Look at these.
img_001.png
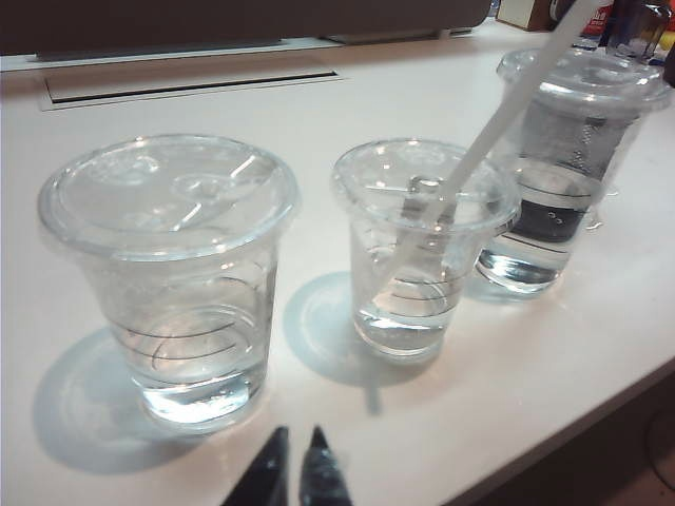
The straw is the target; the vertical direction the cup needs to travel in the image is up.
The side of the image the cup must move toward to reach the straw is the right.
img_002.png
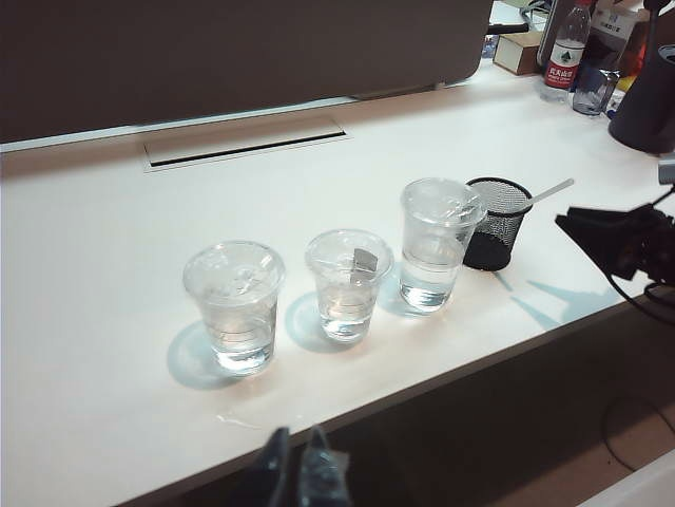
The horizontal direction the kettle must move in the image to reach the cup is left.
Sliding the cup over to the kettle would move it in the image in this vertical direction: up.
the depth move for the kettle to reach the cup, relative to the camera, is closer
